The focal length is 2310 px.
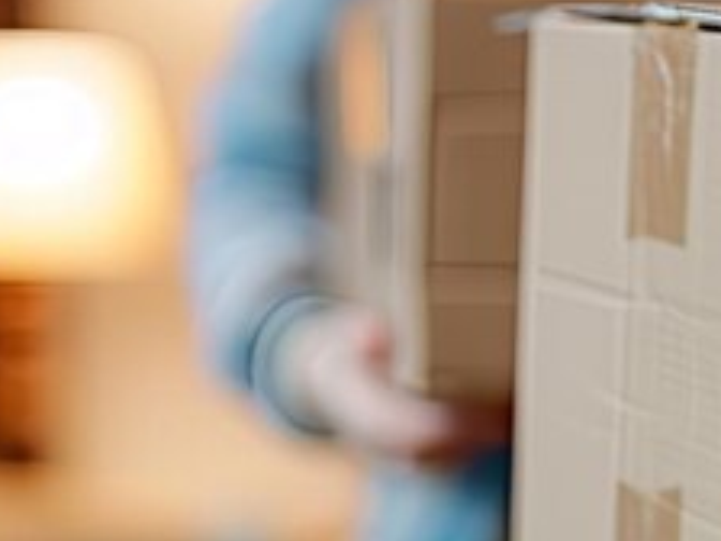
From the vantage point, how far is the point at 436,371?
1.15m

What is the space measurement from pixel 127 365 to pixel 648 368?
2.77 m

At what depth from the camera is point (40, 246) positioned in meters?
3.20

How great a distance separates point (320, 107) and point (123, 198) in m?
1.70

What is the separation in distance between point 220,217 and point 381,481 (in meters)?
0.21

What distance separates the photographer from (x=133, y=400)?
11.9 feet

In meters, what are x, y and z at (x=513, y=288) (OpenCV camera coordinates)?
(0.08, 0.01, 1.15)

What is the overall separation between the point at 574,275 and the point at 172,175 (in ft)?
7.90

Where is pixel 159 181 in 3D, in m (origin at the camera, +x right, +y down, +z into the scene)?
(-0.28, -0.12, 3.29)

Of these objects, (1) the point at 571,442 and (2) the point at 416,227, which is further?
(2) the point at 416,227

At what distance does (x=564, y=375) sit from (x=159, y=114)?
2.37 meters

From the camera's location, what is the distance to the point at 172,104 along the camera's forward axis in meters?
3.59

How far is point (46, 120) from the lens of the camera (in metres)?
3.18

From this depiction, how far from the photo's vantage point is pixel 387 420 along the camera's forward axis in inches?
49.7

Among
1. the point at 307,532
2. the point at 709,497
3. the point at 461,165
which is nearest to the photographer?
the point at 709,497

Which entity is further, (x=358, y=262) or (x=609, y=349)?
(x=358, y=262)

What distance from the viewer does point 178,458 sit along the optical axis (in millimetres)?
3598

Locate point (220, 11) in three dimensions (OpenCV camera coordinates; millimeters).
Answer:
(-215, -398, 3584)

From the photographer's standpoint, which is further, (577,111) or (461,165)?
(461,165)

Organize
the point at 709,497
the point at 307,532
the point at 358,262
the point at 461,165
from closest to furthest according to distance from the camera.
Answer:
the point at 709,497
the point at 461,165
the point at 358,262
the point at 307,532

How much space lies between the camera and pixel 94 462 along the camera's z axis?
3.66 m

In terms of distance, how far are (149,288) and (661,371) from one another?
275 centimetres

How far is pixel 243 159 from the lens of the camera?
1.55m
